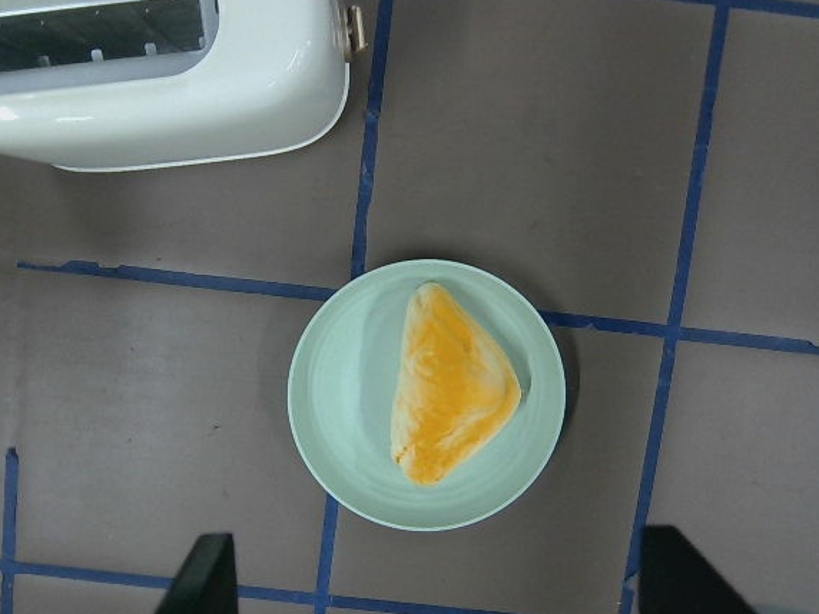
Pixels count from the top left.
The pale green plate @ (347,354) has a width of 20 cm.
